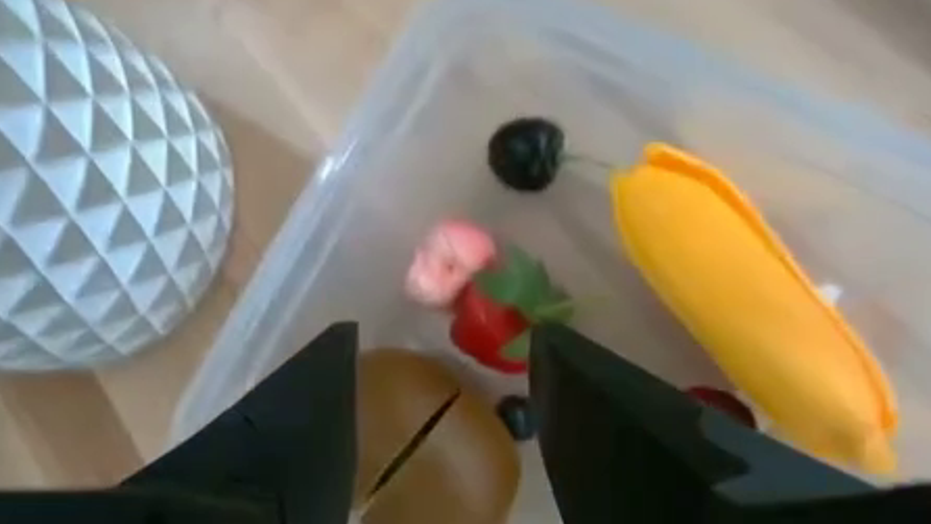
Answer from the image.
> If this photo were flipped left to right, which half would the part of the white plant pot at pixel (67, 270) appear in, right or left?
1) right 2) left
1
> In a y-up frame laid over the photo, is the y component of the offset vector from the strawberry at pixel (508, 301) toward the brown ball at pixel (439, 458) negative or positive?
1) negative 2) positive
1
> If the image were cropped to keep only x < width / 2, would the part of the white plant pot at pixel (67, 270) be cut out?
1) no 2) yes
1
